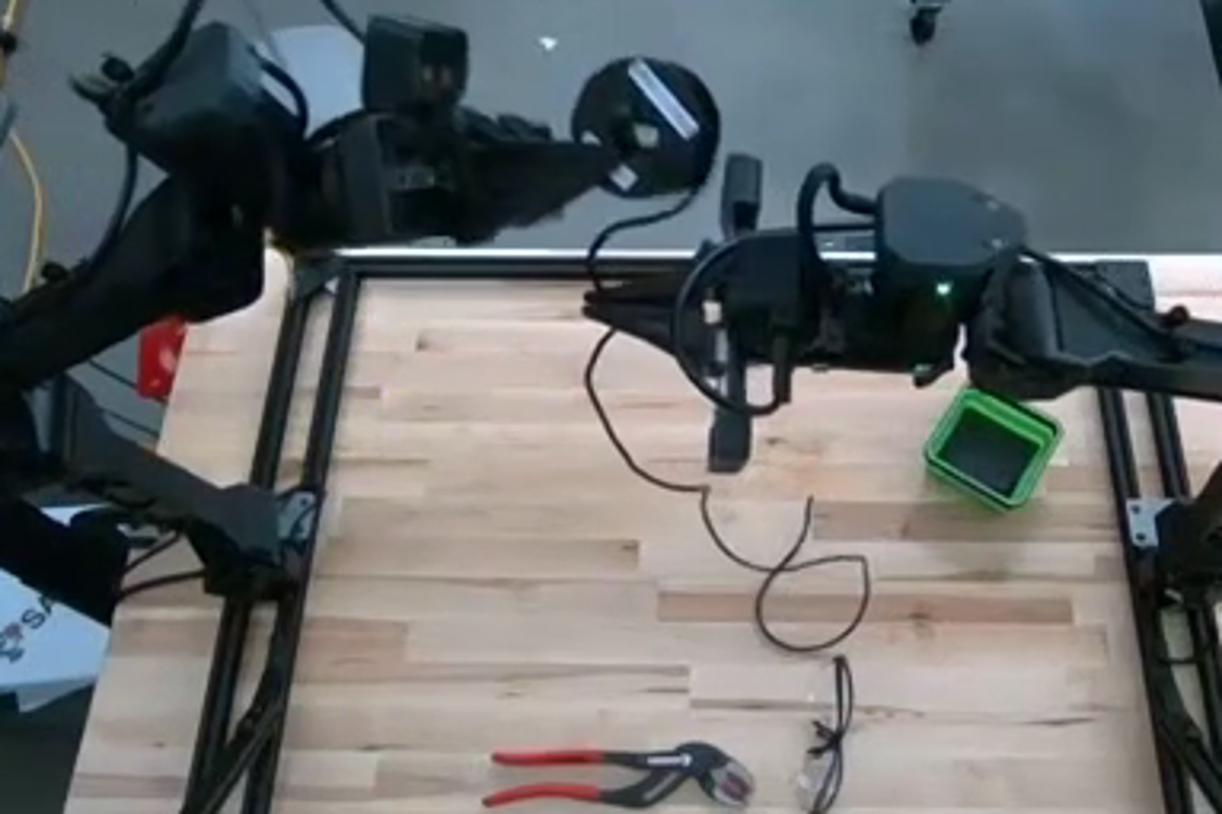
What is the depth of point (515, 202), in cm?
50.1
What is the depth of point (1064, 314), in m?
0.581
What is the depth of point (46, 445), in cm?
68.1
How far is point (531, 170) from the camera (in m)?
0.501
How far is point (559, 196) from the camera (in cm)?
50.1
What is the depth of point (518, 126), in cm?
53.4
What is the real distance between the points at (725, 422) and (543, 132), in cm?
20.8
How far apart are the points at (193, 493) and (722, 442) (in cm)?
53.4
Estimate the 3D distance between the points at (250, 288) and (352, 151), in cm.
17.4
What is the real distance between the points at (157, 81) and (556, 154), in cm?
18.5
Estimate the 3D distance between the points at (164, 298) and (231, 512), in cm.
38.3
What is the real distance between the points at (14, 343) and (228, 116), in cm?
24.2
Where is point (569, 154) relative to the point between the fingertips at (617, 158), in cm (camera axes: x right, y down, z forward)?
-2.3, -0.1, -0.4
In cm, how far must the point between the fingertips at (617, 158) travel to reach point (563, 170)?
2.7
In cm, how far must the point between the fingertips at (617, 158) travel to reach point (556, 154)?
3.0
